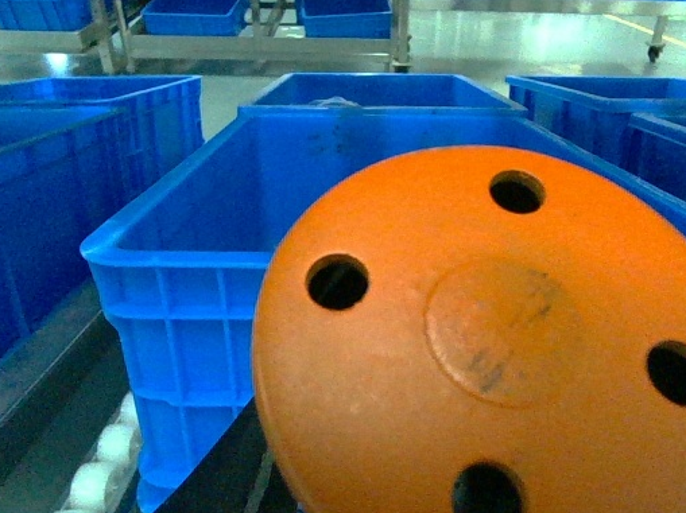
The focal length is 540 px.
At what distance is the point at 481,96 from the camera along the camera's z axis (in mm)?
830

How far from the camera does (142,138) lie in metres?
0.788

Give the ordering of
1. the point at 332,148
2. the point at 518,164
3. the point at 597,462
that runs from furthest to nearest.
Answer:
the point at 332,148 → the point at 518,164 → the point at 597,462

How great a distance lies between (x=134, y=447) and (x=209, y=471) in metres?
0.334

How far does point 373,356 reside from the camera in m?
0.071

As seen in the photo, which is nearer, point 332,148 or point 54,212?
point 54,212

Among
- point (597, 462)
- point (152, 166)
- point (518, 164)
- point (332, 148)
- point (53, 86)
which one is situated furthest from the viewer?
point (53, 86)

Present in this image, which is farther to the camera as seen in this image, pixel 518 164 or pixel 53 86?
pixel 53 86

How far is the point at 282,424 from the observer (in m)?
0.069

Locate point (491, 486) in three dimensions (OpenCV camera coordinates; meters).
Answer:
(0.018, 0.029, 0.067)

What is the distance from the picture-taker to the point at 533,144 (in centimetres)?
55.2

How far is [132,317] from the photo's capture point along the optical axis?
0.249 meters

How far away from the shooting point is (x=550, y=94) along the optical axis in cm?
82.4

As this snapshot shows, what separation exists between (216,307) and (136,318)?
1.44 inches

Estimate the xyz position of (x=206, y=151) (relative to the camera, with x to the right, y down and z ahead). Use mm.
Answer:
(-109, -85, 439)

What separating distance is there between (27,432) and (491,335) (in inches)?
15.86

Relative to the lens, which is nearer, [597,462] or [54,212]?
[597,462]

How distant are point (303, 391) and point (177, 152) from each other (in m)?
0.930

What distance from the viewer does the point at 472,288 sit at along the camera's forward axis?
73mm

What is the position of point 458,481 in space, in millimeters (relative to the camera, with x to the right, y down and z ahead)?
(14, 27, 64)

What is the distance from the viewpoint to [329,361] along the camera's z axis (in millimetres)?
71

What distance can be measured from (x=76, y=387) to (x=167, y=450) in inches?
7.41

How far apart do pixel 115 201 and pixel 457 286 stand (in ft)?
2.080
